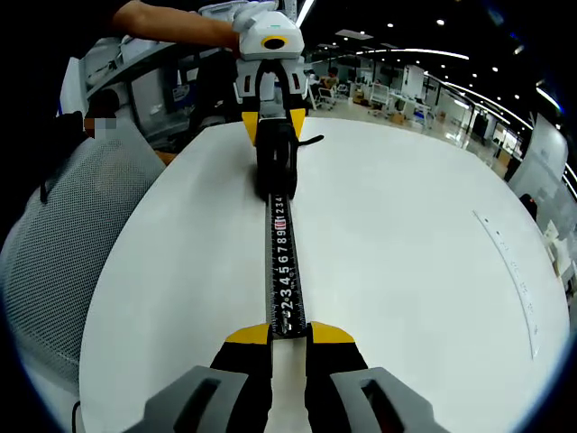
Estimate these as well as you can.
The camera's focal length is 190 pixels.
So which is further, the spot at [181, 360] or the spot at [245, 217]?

The spot at [245, 217].

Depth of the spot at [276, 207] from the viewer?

About 0.198 metres.

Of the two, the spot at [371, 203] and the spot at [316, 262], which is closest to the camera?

The spot at [316, 262].

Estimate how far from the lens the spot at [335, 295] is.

About 0.146 metres.

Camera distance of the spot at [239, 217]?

About 0.206 metres.

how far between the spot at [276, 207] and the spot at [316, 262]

About 0.073 metres.

